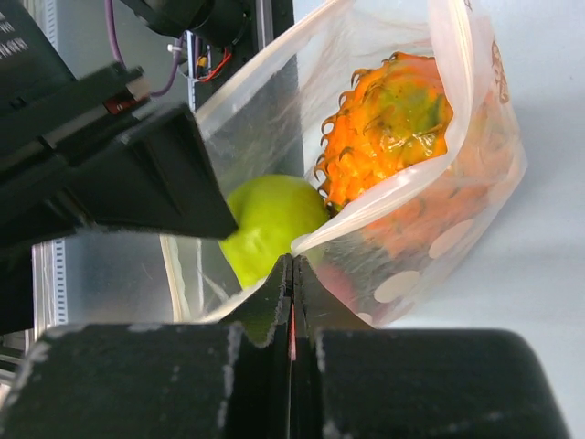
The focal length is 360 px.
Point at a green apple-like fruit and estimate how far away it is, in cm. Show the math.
Location: (277, 209)
Edges: (225, 256), (306, 181)
Apparent size = sqrt((306 - 225)^2 + (256 - 181)^2) = 110 px
Real size: about 6.3 cm
Depth = focal length * real size / apparent size = 360 * 6.3 / 110 = 20.6 cm
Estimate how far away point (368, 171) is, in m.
0.167
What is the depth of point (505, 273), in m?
0.309
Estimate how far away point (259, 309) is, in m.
0.089
